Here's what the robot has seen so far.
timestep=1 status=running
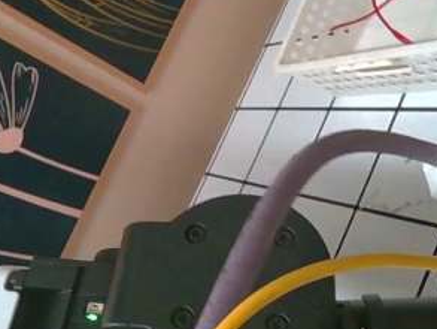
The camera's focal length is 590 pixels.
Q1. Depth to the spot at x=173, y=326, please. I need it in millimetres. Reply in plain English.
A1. It's 175mm away.

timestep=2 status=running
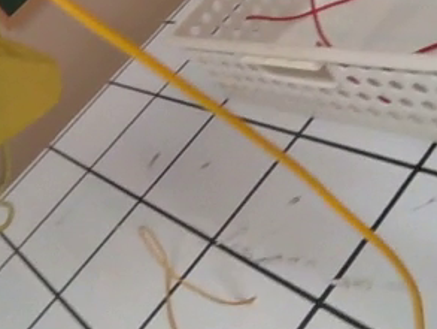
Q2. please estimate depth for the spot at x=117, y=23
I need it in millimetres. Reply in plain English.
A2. Somewhere near 738mm.

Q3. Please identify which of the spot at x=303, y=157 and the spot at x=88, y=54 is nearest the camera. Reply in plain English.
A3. The spot at x=303, y=157 is closest.

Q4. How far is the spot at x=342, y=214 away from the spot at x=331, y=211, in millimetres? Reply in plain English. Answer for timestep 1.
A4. 15mm or so.

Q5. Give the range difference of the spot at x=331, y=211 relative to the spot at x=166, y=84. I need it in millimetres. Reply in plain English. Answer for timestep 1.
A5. Something like -290mm.

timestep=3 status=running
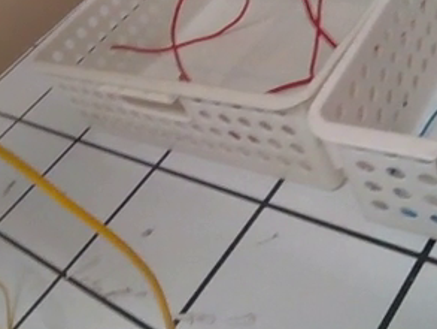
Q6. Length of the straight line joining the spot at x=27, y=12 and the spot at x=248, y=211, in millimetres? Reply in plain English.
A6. Close to 503mm.

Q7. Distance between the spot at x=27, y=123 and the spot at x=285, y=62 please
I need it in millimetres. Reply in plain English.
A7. About 250mm.

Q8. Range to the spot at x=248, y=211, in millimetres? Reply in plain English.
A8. It's 362mm away.

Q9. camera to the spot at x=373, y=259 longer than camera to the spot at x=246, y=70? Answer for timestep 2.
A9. no

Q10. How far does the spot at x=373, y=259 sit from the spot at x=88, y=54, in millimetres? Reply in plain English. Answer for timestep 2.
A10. I get 490mm.

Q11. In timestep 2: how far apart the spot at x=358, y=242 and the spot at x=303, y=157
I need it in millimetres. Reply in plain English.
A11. Estimated: 89mm.

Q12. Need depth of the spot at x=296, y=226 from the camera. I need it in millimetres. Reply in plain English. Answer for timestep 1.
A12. 183mm, roughly.

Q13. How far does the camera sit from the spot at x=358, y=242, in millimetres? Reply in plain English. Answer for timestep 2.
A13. Depth: 343mm.

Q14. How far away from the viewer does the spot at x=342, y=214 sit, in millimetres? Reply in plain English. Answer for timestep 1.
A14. It's about 554mm away.

